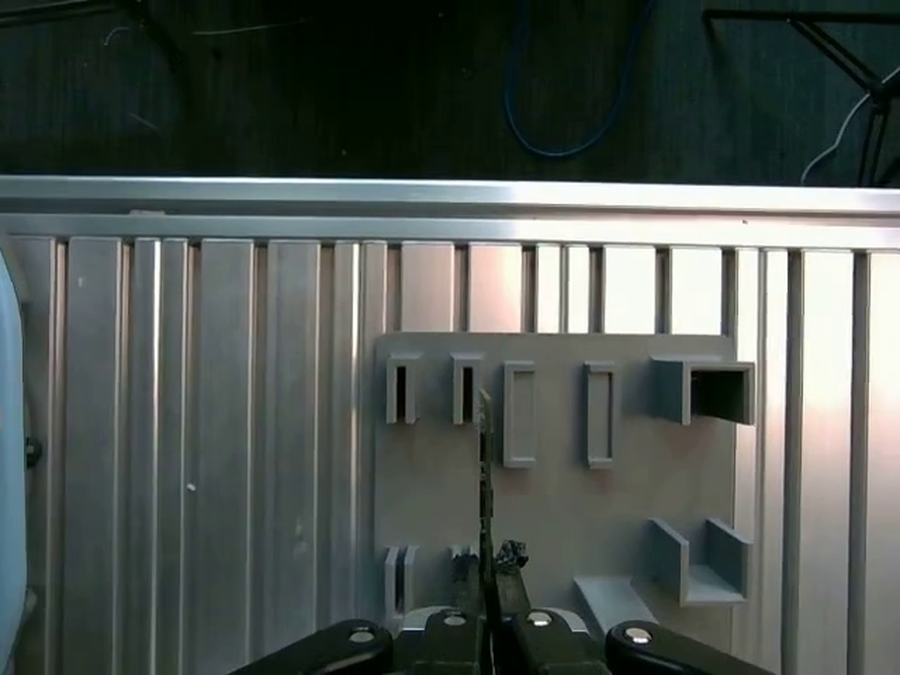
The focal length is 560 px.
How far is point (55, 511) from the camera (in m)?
0.329
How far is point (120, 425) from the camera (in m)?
0.326
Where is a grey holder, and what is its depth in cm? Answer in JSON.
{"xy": [708, 580], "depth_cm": 30.0}
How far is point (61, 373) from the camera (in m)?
0.326
